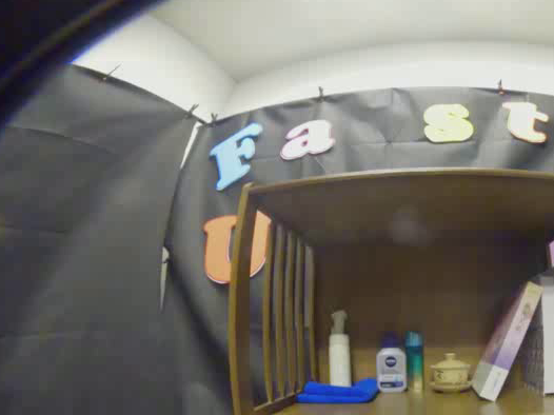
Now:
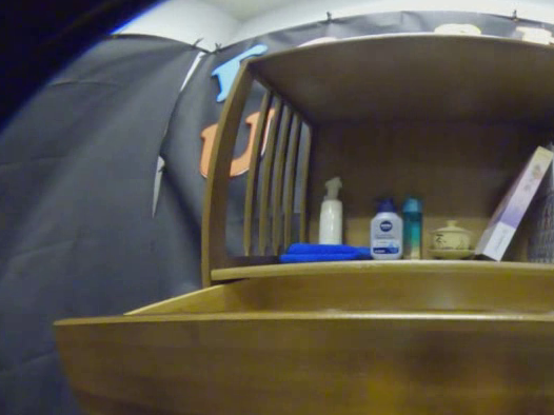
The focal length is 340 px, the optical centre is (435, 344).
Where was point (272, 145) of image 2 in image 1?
[281, 278]
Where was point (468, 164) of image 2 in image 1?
[463, 285]
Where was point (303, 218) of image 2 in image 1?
[313, 345]
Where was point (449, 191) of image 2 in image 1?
[446, 310]
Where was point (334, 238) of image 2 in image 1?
[344, 377]
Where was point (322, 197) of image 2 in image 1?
[330, 328]
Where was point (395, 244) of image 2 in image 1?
[400, 379]
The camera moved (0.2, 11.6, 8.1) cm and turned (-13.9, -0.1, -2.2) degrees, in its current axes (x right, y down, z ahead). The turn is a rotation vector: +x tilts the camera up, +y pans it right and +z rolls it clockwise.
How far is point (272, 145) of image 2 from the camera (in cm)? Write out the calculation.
Match in image 1: (281, 278)
Lens distortion: too large to triangulate
Depth ≈ 39.8 cm
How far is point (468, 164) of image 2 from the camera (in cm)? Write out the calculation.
Match in image 1: (463, 285)
Lens distortion: too large to triangulate
Depth ≈ 60.6 cm
